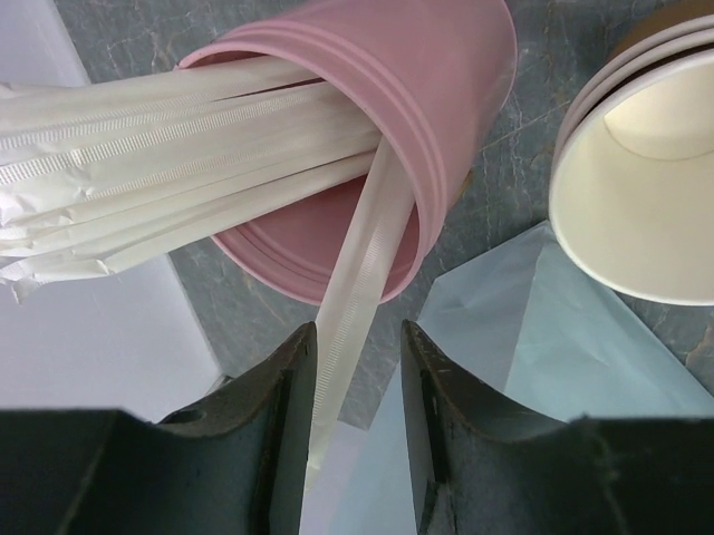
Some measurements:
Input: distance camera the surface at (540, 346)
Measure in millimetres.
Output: 227 mm.
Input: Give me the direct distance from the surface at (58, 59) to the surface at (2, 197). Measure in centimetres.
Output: 36.2 cm.
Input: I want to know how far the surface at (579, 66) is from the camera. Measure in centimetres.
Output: 22.4 cm.
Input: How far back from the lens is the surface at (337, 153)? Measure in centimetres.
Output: 19.4 cm.
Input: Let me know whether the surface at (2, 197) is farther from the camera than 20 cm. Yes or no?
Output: No.
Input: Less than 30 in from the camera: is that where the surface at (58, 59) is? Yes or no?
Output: Yes.
